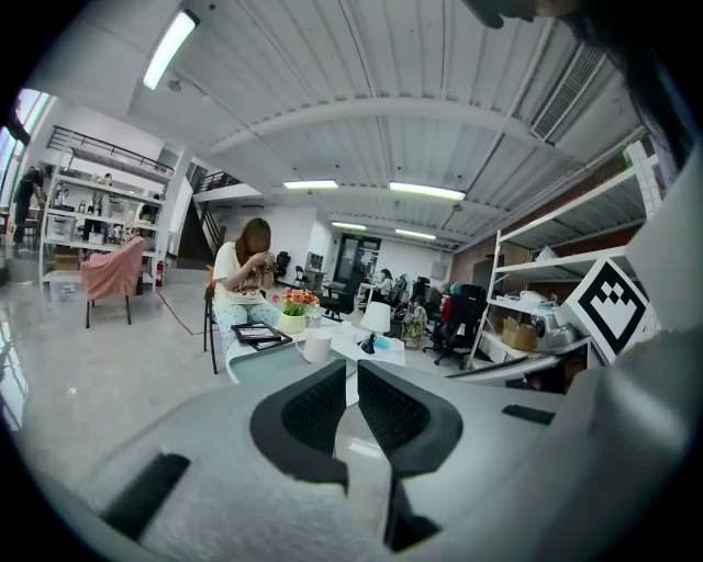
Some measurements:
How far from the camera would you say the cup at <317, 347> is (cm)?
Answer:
46.9 centimetres.
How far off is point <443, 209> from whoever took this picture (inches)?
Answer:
Maybe 136.1 inches.
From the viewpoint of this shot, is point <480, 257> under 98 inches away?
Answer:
no
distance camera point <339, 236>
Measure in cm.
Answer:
545.6 centimetres, roughly.
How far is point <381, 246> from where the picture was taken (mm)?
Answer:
Roughly 5348 millimetres.
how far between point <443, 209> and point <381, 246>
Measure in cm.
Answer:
About 229.6 centimetres.
